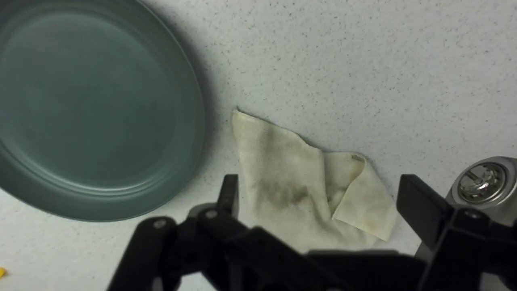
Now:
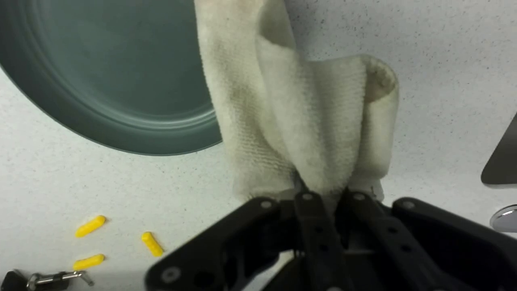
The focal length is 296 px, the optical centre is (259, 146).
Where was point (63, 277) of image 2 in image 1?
out of view
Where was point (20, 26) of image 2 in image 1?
out of view
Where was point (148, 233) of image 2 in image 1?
out of view
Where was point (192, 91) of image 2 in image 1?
[120, 164]
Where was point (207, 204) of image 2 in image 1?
hidden
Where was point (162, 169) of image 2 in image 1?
[78, 231]
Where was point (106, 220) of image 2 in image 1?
[6, 273]
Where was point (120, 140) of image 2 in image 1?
[37, 195]
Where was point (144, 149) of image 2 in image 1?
[58, 209]
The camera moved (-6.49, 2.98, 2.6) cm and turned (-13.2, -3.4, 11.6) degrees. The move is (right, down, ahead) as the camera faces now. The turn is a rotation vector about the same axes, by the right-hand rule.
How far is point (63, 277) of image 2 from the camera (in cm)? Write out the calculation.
Same point in image 1: out of view, so can't triangulate
Depth ≈ 51.6 cm
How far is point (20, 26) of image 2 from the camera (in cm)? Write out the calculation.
Same point in image 1: out of view, so can't triangulate
Depth ≈ 26.4 cm
